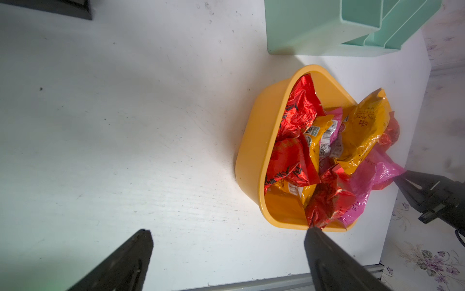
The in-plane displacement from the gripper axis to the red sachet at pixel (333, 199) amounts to 116 mm right and 47 mm down.
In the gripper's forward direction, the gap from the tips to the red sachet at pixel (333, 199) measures 74 mm.
